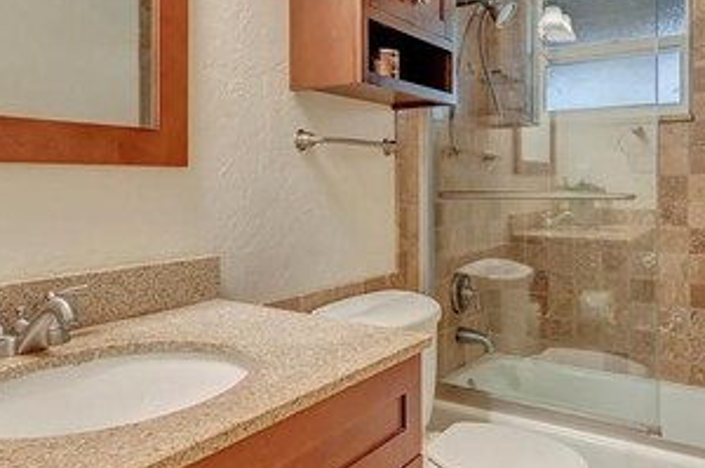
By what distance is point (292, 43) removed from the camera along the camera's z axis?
1.62 meters

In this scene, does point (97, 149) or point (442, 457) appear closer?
point (97, 149)

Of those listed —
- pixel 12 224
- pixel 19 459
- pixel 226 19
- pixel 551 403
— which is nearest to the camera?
pixel 19 459

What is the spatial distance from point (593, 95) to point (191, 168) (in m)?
1.57

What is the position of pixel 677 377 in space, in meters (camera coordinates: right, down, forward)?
(1.27, 0.55, 2.53)

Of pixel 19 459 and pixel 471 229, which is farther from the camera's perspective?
pixel 471 229

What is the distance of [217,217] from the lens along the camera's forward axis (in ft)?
4.78

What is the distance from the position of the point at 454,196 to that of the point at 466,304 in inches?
16.5

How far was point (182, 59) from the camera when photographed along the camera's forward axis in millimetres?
1327

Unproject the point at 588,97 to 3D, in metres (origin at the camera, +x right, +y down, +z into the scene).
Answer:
(0.86, -0.51, 2.28)

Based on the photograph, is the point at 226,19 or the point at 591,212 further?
the point at 591,212

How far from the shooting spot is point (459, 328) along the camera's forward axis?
2.41 meters

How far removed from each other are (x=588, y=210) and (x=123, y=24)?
176 centimetres

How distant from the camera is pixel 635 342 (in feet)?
7.54

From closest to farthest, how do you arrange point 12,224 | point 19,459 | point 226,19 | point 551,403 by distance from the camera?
point 19,459 < point 12,224 < point 226,19 < point 551,403

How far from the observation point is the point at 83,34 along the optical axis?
3.83 ft

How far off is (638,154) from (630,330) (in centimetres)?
63

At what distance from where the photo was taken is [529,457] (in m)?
1.67

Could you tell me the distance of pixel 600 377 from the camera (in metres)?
2.28

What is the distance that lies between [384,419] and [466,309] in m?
1.46

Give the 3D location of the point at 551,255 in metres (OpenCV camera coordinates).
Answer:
(0.76, 0.07, 2.42)

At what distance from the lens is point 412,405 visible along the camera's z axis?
111 cm

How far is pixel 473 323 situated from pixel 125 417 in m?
1.65
